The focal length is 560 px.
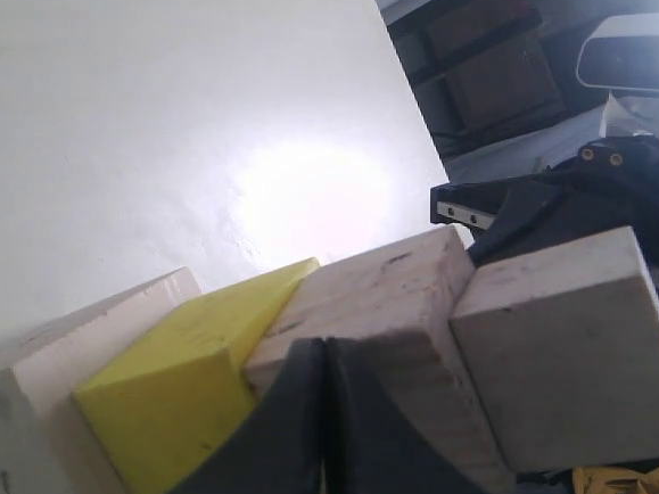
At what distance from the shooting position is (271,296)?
0.167m

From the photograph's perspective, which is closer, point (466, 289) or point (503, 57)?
point (466, 289)

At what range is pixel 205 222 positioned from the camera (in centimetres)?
36.4

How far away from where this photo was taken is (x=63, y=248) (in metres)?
0.270

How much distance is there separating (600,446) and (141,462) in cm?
12.3

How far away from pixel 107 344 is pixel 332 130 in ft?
1.431

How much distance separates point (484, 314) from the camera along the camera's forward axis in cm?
12.6

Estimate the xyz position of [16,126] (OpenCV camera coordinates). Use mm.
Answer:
(-151, -58, 269)

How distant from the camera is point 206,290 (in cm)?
34.6

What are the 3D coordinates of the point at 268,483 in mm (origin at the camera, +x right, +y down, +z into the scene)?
(-7, 28, 68)

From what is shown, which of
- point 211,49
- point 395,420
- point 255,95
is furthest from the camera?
point 255,95

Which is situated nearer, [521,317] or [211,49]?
[521,317]

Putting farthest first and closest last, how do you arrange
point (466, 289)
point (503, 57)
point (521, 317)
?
1. point (503, 57)
2. point (466, 289)
3. point (521, 317)

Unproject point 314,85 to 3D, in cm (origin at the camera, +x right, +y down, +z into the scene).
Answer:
(-1.5, -16.8, 57.9)

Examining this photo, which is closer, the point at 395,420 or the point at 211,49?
the point at 395,420

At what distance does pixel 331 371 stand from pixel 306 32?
565 mm

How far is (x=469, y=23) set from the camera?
130.59 inches

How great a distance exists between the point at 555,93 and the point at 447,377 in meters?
3.629

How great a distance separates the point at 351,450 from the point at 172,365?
0.274 ft

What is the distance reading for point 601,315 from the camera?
0.116 metres

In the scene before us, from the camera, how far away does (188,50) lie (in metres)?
0.408

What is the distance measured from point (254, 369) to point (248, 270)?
0.250 meters

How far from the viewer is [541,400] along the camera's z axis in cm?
12.7
